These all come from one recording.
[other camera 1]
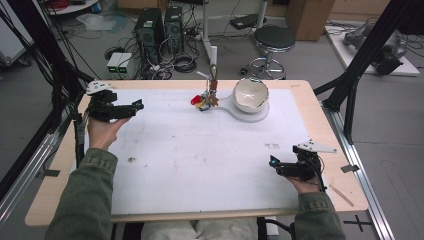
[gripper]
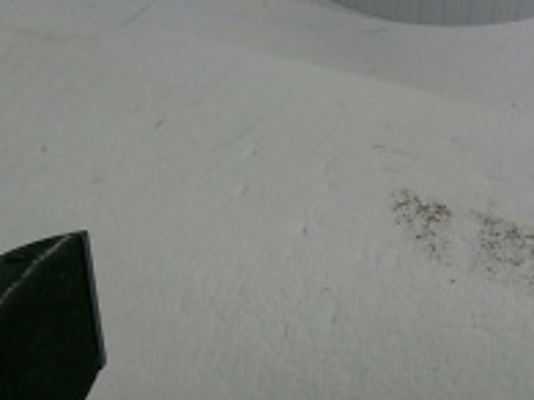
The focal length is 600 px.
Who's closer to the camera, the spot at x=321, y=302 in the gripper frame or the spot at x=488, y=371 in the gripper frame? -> The spot at x=488, y=371 in the gripper frame
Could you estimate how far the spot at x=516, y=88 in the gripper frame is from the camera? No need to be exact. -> 214 mm
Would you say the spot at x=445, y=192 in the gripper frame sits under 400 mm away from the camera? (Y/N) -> Y
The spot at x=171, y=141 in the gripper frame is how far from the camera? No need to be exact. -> 226 mm
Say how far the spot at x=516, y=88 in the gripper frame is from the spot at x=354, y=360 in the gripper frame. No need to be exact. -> 124 mm
